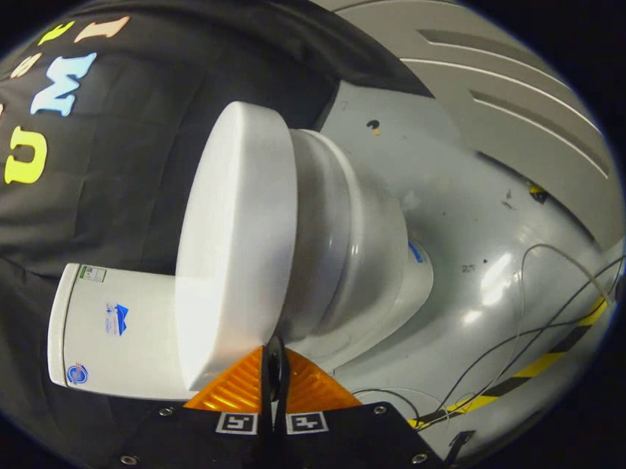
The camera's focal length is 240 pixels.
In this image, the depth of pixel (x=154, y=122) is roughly six hundred sixty-seven millimetres.
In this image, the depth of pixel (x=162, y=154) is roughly seven hundred fifty-one millimetres.
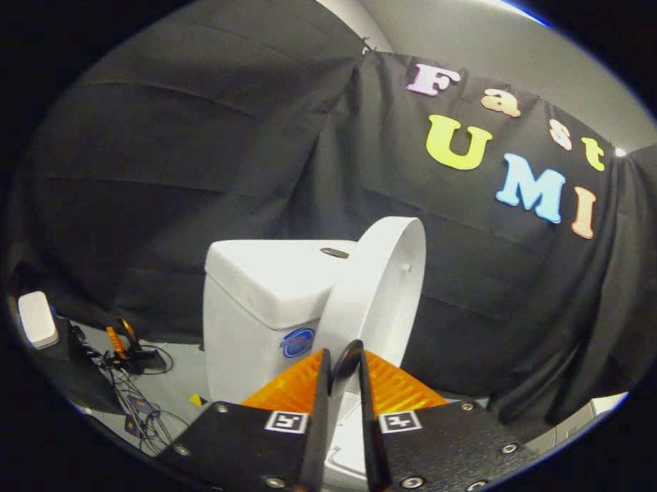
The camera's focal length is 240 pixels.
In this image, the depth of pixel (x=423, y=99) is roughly one thousand seventy-two millimetres.
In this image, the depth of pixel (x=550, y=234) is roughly seven hundred thirty-nine millimetres.
